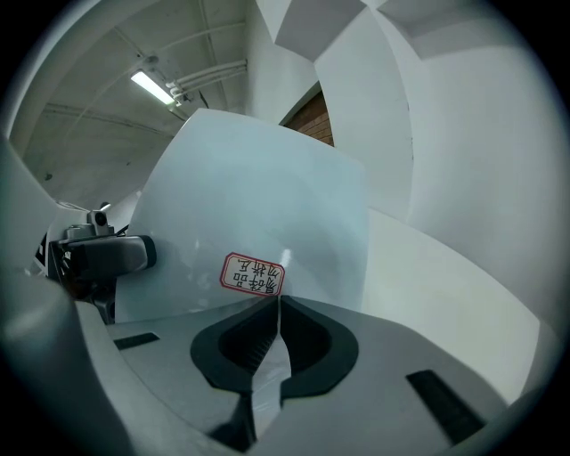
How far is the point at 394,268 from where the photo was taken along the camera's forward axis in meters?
0.265

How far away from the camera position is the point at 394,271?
0.259 m

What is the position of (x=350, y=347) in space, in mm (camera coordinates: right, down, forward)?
(28, 49, 42)

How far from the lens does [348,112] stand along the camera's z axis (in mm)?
409

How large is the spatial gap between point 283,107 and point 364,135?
3.410 ft

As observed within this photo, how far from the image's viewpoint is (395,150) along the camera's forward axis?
31.1cm

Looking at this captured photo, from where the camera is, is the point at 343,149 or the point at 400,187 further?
the point at 343,149

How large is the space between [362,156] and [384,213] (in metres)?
0.246

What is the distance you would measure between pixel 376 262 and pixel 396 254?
0.067 metres

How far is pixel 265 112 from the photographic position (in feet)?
4.901

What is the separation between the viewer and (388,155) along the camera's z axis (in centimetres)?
34.4

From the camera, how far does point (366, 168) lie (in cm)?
46.6

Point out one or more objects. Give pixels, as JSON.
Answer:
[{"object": "small red-bordered sticker", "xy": [251, 274]}]

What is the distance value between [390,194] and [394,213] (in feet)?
0.230

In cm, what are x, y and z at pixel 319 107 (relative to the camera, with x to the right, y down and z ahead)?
(25.9, -90.3, 77.6)

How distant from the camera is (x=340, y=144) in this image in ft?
1.804

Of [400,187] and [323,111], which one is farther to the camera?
[323,111]
